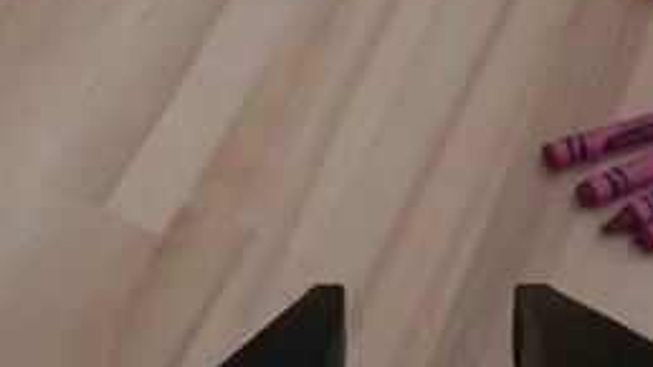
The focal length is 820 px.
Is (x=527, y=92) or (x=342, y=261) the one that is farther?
(x=527, y=92)

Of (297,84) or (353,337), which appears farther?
(297,84)

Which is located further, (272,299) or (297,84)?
(297,84)

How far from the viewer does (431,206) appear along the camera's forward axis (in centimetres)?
26.4

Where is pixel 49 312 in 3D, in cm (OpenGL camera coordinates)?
(-8.4, -3.9, -25.5)

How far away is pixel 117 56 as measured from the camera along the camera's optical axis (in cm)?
29.3

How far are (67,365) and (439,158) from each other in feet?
0.435

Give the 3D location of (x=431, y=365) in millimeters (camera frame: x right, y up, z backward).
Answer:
(32, -54, -243)

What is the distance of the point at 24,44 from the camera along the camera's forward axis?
29.7cm

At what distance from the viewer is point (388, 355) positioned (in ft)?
0.804

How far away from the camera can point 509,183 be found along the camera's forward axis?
0.267 metres

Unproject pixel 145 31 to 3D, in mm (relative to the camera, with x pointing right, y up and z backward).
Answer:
(-64, 54, -297)

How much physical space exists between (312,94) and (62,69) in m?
0.088

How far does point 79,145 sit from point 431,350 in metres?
0.134

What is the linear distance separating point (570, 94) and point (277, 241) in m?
0.113

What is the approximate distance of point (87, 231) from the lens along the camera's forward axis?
0.871 feet

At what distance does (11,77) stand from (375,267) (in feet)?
0.472

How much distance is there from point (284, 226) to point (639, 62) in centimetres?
13.7

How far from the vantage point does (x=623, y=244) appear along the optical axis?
0.256m

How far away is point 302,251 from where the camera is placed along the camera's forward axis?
0.852 feet

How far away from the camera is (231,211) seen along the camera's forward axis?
0.875ft
